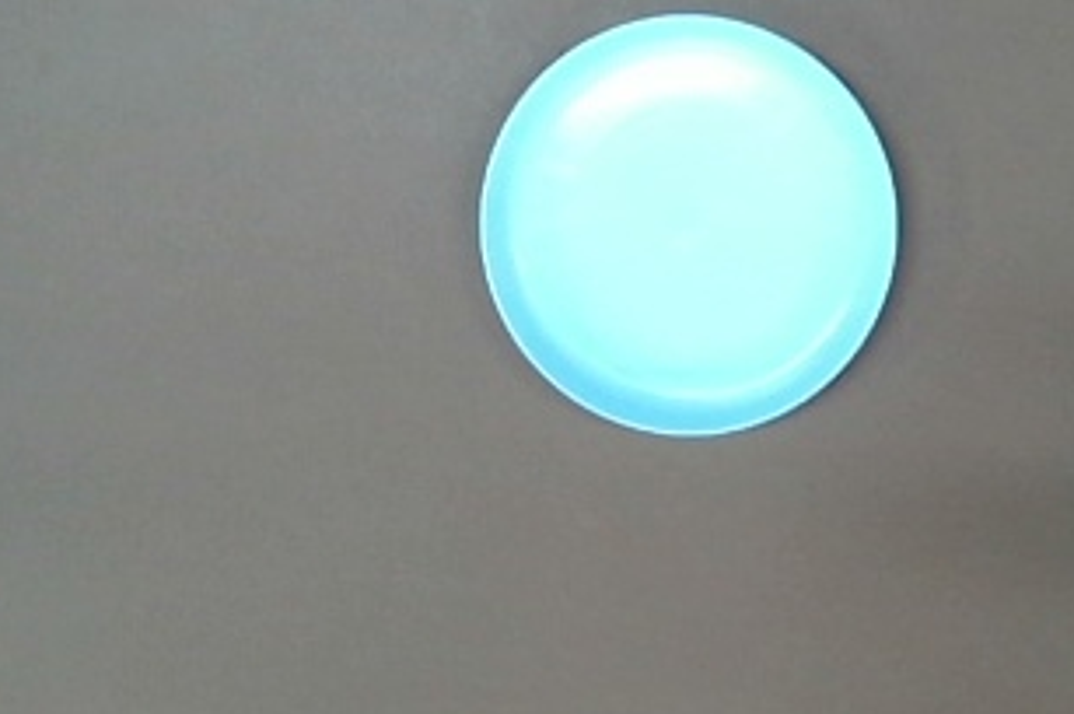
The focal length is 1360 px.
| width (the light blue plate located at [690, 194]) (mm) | 185 |
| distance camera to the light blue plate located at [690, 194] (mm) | 610 |
